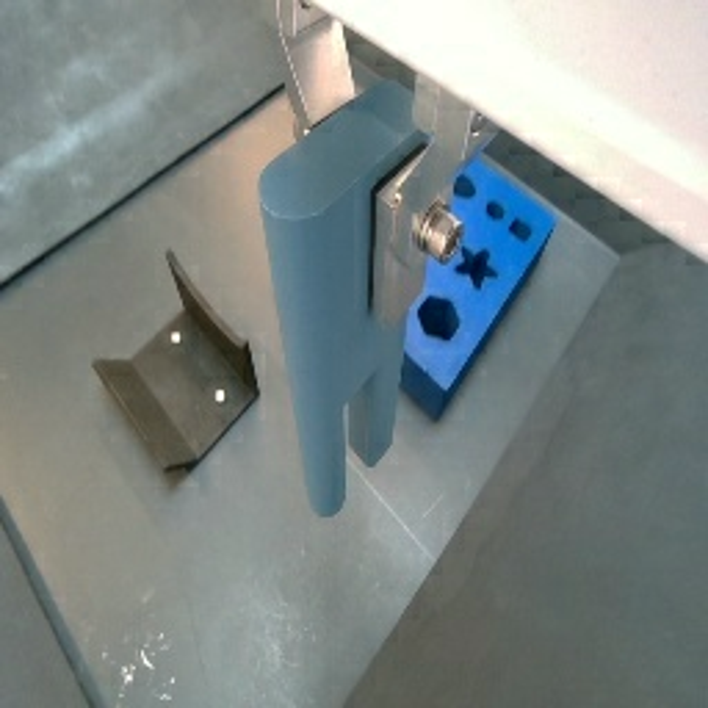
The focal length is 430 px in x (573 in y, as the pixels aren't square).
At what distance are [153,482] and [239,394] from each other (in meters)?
0.10

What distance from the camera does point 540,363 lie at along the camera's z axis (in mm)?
468

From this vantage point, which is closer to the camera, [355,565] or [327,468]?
[327,468]

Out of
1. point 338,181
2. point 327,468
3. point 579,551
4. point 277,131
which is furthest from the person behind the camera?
point 277,131

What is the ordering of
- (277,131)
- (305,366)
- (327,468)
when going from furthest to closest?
(277,131)
(327,468)
(305,366)

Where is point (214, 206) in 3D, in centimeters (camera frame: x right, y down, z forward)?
(-16.9, -14.2, 55.2)

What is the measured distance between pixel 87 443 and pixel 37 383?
0.274 ft

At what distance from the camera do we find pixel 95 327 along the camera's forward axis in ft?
1.55

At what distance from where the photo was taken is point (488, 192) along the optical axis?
50.3 cm

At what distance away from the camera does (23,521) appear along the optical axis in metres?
0.39

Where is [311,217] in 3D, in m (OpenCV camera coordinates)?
(-0.009, -0.026, 0.109)

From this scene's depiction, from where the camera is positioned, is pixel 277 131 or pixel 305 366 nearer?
pixel 305 366

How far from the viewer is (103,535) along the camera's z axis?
383mm

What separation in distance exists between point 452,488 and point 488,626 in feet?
0.38

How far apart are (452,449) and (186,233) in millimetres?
368

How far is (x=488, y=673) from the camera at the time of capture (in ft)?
0.92

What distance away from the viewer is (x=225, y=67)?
1.993 ft

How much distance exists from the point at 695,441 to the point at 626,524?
0.235ft

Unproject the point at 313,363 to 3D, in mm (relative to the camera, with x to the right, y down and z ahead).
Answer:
(-11, 2, 144)

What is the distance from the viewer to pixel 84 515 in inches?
15.31

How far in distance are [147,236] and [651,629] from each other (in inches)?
21.82

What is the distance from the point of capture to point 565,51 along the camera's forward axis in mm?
65

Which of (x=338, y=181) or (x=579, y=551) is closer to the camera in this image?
(x=338, y=181)
